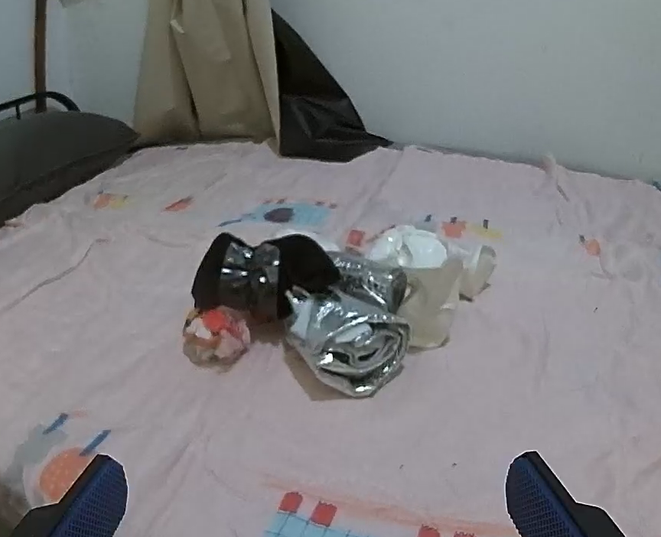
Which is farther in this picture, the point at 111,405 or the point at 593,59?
the point at 593,59

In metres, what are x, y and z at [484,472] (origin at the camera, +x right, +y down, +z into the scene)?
(0.097, 0.123, 0.261)

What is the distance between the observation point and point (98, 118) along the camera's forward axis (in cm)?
91.7

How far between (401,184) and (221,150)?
0.466 m

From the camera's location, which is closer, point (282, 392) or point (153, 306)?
point (282, 392)

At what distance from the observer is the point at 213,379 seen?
0.343 meters

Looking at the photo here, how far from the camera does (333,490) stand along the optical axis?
0.828ft

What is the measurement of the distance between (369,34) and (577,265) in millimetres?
702

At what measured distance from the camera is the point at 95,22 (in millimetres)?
1110

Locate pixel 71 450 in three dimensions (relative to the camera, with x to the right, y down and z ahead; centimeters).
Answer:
(-18.0, 12.2, 27.3)

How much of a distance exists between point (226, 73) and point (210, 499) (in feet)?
3.185

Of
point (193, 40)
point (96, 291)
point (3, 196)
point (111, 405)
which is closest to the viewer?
point (111, 405)

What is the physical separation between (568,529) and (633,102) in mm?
1050

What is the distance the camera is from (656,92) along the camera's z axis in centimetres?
79.0

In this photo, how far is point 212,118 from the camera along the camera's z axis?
109.9cm

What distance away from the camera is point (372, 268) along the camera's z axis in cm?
38.9

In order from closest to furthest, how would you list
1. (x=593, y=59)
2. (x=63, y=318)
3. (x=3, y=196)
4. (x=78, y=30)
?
(x=63, y=318) → (x=3, y=196) → (x=593, y=59) → (x=78, y=30)

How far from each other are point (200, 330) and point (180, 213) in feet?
1.209

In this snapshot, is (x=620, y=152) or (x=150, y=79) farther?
(x=150, y=79)

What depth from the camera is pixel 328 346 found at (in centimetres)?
31.4

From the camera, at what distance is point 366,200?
0.685 meters

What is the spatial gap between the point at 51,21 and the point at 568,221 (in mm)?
1413

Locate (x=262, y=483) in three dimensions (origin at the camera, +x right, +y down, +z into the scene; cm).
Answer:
(-4.0, 12.7, 25.7)
